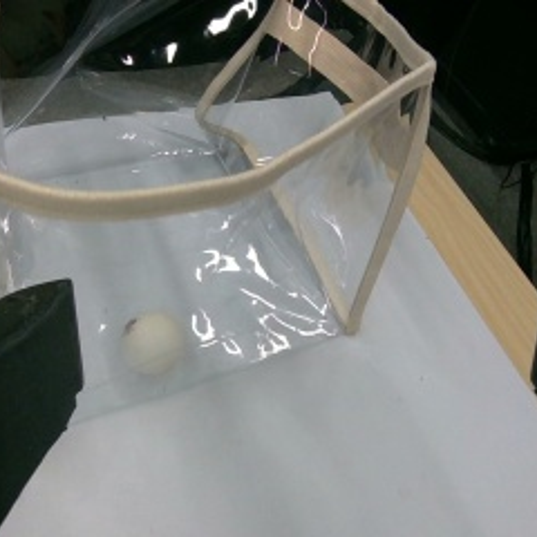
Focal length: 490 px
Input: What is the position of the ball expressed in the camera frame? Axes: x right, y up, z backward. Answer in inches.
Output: -2.7, -1.8, -12.0
